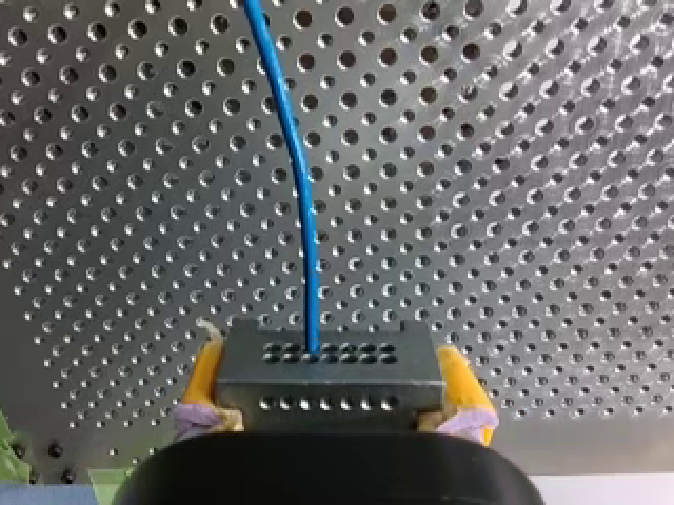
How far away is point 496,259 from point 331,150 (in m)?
0.121

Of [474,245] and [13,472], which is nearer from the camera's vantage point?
[474,245]

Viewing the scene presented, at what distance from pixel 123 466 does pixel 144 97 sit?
0.973 ft

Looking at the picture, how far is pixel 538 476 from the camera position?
48.3 cm

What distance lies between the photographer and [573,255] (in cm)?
37.6

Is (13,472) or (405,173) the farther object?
(13,472)

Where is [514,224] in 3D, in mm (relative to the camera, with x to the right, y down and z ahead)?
(102, -16, 366)

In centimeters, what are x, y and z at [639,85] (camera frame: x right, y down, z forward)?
(15.1, -8.3, 32.4)

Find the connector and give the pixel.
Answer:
(327, 365)

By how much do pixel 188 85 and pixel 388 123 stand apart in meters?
0.104

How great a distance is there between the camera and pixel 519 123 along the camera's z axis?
333mm

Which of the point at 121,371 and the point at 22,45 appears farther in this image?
the point at 121,371

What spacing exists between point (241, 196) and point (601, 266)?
215 millimetres

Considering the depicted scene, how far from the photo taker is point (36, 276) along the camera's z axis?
38.7cm

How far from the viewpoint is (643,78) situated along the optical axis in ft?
1.054

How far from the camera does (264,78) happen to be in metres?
0.321

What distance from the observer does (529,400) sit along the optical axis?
0.440 m

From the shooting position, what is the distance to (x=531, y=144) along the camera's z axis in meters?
0.340

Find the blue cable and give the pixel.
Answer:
(304, 190)
